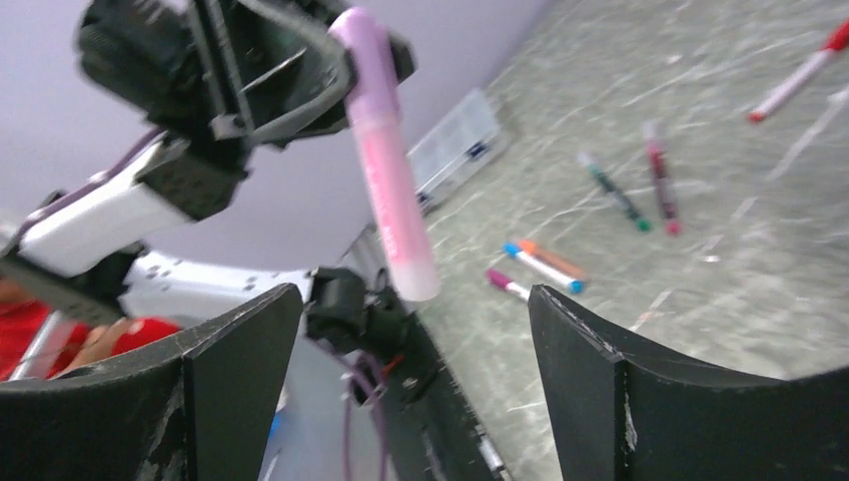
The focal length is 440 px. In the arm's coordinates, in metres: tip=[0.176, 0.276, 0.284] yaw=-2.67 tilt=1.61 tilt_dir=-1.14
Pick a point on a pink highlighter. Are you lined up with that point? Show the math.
Pink highlighter: at (372, 105)
Going straight down, the gripper lands at: (708, 465)
Gap right in the image ≈ 0.011 m (as if seen from straight overhead; perspective puts the point's pixel left of the landing spot)
Gap up in the image ≈ 0.064 m
Image right, in the arm's axes = (cos(yaw), sin(yaw)) = (cos(-2.67), sin(-2.67)) = (-0.891, -0.454)
Image up, in the arm's axes = (-sin(yaw), cos(yaw)) = (0.454, -0.891)
Move = gap right · image right + gap up · image up = 0.011 · (-0.891, -0.454) + 0.064 · (0.454, -0.891) = (0.019, -0.062) m
New position = tip + move = (0.176, 0.276) + (0.019, -0.062) = (0.195, 0.214) m
Length of the move = √(0.019² + (-0.062)²) = 0.065 m
Lined up (within 0.02 m)? 0.065 ≥ 0.02, so no
